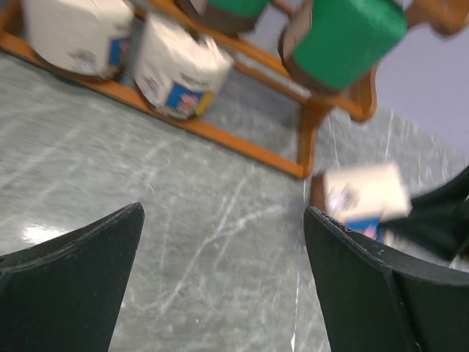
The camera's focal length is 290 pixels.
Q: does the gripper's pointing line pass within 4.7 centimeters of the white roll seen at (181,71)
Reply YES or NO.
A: NO.
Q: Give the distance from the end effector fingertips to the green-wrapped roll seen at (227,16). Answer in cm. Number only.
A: 25.4
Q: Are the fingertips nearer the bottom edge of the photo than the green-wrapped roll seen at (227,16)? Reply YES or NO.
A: YES.
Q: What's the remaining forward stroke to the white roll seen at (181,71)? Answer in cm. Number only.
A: 23.3
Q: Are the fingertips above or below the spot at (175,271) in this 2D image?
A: Above.
